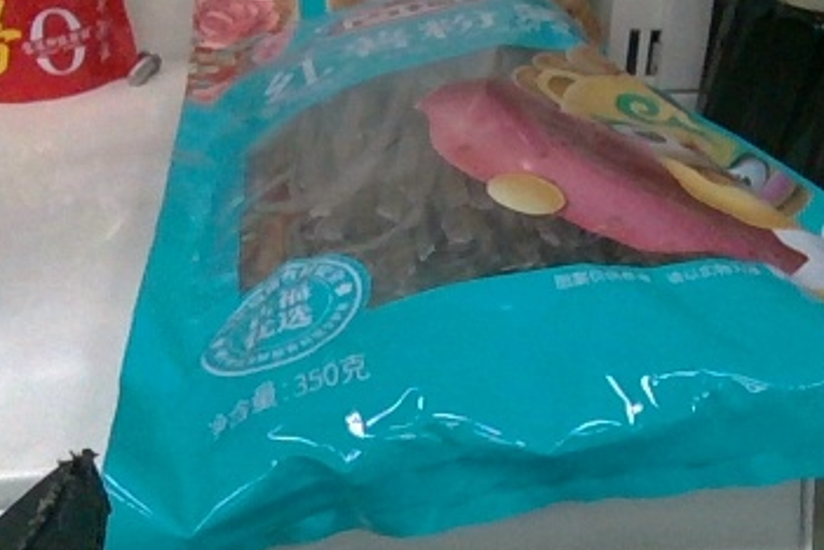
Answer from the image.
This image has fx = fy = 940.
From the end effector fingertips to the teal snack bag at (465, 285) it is 11.9 centimeters.
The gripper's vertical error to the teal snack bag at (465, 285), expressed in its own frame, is 3.9 centimeters down.
